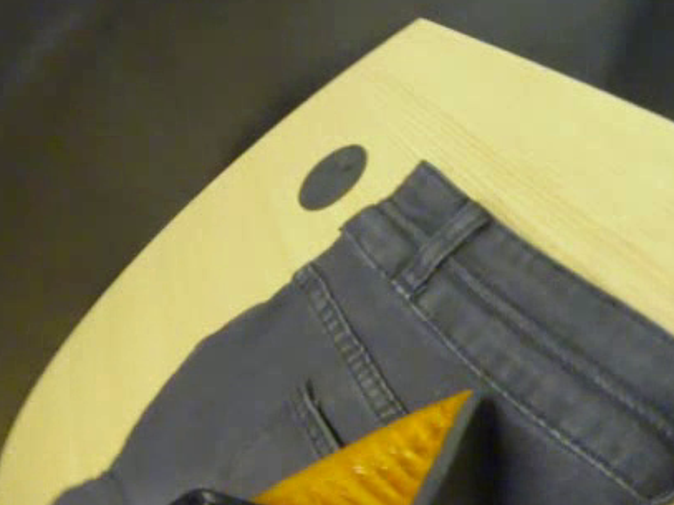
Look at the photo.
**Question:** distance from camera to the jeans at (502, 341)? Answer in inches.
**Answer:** 7.2 in.

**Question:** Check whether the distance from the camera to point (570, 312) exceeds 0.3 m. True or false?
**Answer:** False.

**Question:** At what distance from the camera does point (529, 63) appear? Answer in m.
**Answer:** 0.292 m.

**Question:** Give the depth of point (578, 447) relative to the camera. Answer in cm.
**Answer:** 14.3 cm.

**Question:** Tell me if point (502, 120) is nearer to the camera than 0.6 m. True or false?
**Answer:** True.

